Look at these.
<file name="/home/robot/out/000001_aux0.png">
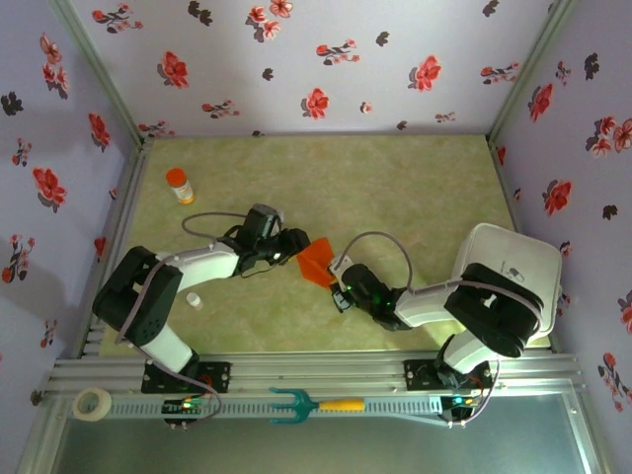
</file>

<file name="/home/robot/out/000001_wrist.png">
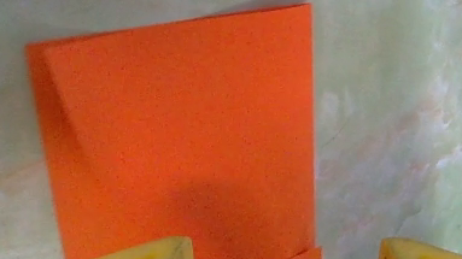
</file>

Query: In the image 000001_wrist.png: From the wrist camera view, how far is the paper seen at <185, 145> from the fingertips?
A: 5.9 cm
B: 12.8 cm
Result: A
